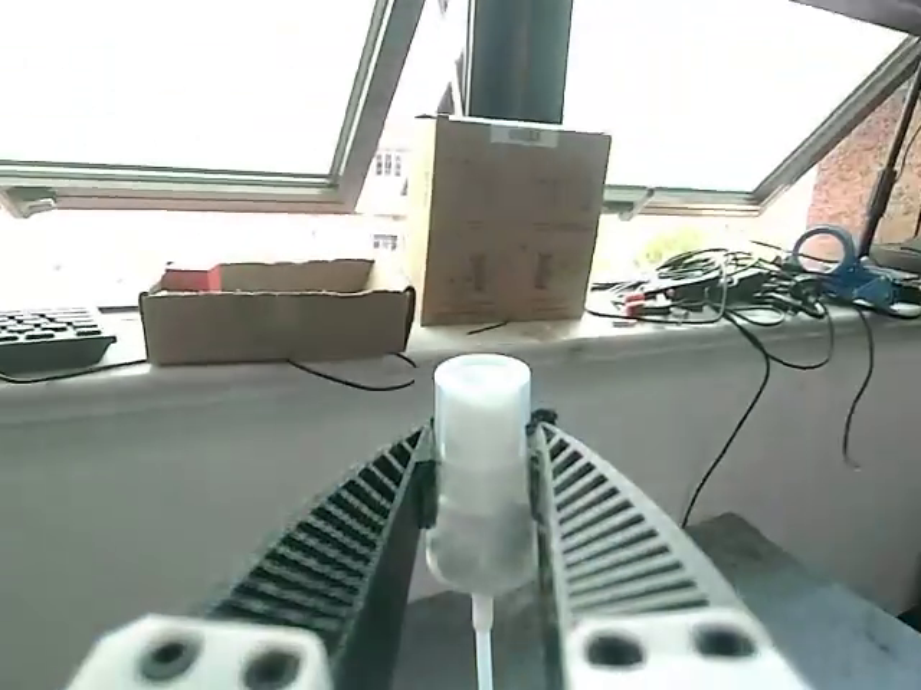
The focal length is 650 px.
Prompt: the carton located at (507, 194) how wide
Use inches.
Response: 6.9

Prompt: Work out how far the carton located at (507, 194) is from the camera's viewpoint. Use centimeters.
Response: 55.2

